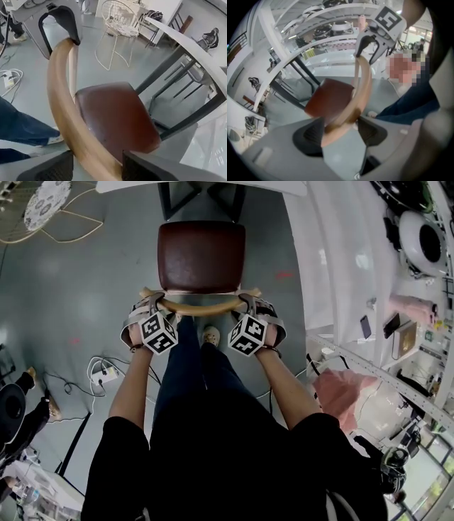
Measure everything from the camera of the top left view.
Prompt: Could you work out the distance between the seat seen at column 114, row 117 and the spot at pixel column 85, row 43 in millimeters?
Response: Approximately 1499 mm.

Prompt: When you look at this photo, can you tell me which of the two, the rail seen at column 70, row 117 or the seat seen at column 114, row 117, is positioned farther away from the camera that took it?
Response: The more distant is the seat.

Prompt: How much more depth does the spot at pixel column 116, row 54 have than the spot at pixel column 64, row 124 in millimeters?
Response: The spot at pixel column 116, row 54 is 1465 mm farther back.

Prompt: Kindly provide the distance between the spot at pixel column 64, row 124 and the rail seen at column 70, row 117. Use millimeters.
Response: About 11 mm.

